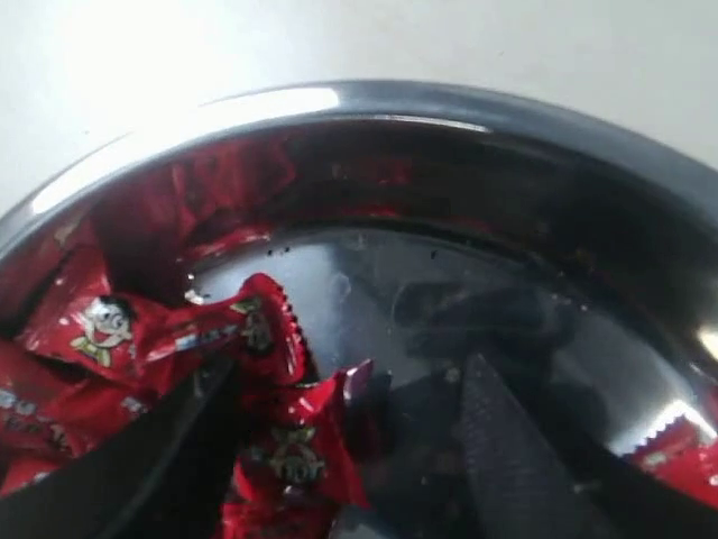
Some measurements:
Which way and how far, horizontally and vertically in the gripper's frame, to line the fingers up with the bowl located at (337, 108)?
Left 0.003m, then up 0.059m
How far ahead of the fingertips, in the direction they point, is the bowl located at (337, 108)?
0.008m
